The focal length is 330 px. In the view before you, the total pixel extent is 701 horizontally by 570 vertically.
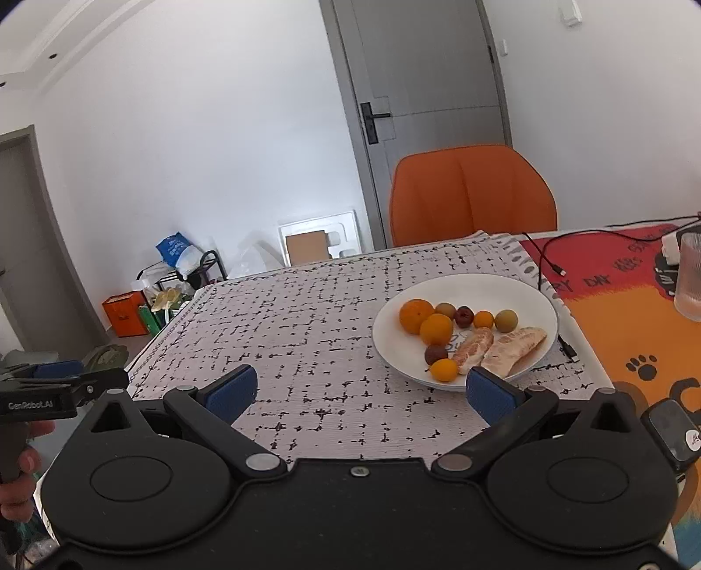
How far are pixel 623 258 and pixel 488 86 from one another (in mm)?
1474

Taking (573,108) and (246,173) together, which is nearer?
(573,108)

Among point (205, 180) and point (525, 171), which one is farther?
point (205, 180)

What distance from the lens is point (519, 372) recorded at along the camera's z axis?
0.25 m

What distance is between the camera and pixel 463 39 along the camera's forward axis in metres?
1.32

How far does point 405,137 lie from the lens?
5.325 feet

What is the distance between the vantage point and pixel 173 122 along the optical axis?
1.61 metres

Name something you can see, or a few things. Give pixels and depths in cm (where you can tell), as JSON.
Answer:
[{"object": "clear glass", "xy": [689, 276]}, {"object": "red-orange mat", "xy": [635, 325], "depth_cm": 30.4}, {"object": "white plate", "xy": [517, 285], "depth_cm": 37.5}]

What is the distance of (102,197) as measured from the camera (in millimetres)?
1825

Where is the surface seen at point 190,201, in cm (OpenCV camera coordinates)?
(-110.0, -57.3, 185.8)

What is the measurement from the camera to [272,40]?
138.1 cm

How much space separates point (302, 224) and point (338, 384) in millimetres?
1640

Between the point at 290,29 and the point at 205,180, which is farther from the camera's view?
the point at 205,180

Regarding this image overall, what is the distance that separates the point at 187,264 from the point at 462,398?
195.4 cm

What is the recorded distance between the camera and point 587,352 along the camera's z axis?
0.28 meters

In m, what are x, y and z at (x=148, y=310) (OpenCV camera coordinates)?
(-1.547, 0.149, 2.021)

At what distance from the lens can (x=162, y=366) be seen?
438mm

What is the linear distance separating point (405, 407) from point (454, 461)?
25.6 cm
